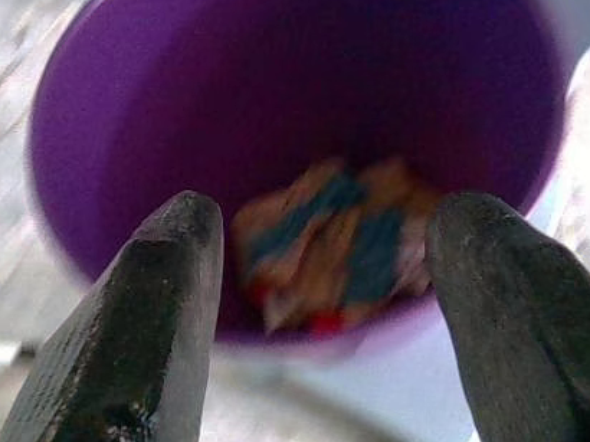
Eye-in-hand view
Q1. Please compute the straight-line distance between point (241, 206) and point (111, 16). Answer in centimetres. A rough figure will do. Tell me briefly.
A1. Close to 23 centimeters.

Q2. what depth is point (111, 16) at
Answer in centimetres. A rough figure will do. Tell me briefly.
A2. About 34 centimeters from the camera.

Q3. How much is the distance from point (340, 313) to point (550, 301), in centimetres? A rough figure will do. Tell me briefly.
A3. It comes to 43 centimeters.

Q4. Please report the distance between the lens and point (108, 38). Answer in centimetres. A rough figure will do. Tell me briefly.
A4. The camera is 35 centimeters from point (108, 38).

